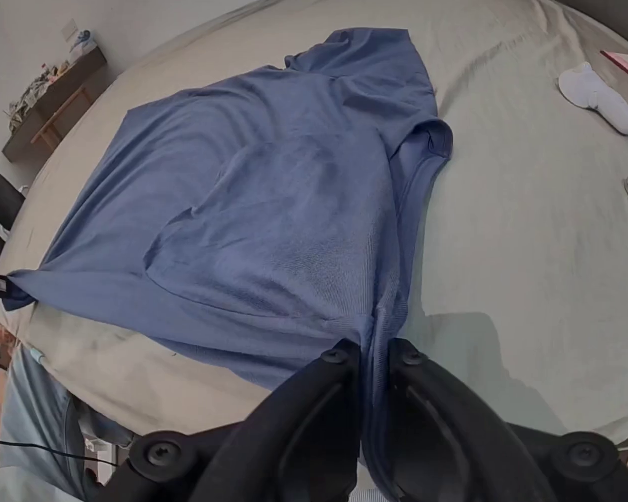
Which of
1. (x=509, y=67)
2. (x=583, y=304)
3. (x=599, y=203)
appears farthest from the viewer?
(x=509, y=67)

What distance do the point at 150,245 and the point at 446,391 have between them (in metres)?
0.288

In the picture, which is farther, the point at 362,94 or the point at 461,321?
the point at 362,94

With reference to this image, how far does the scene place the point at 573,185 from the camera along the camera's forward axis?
17.8 centimetres

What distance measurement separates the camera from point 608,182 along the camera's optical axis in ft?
0.533

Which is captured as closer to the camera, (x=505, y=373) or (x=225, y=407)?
(x=505, y=373)

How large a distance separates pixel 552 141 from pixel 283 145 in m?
0.288

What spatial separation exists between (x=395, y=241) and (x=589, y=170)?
21.9cm

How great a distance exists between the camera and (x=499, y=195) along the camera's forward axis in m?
0.200

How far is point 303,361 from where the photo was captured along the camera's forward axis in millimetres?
165

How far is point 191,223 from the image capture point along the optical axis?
259 millimetres

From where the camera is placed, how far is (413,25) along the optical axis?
1.385 feet

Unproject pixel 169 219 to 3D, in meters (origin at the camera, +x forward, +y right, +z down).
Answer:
(0.278, -0.153, -0.029)

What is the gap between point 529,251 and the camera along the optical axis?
0.170 metres

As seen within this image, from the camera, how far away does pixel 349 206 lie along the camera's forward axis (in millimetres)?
211

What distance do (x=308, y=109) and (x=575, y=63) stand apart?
1.487ft

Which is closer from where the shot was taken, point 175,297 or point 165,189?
point 175,297

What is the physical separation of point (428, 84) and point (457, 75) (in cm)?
5.4

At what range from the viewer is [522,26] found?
1.120 feet

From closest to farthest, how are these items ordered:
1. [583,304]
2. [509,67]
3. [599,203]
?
[583,304] < [599,203] < [509,67]

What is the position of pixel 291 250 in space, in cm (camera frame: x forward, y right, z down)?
(20.3, -1.6, 0.0)

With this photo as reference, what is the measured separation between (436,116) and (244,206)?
22.1cm

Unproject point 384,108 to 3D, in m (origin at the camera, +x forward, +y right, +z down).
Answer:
(0.276, 0.073, -0.156)
